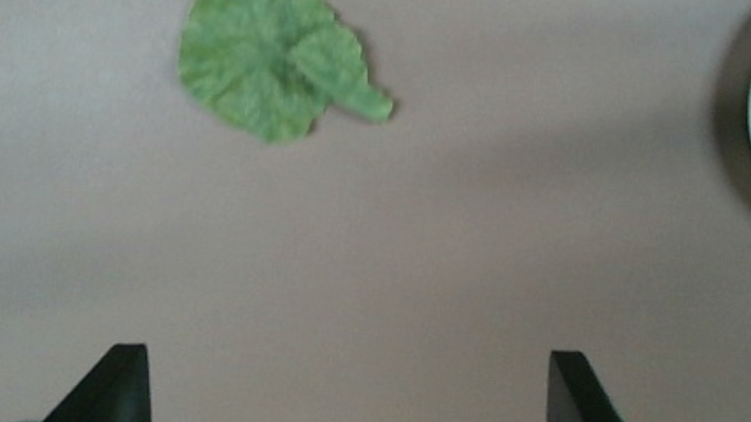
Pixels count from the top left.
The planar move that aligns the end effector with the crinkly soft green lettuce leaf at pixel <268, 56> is 0.073 m to the left and 0.083 m up.
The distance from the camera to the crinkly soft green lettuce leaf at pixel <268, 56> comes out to 0.455 m.
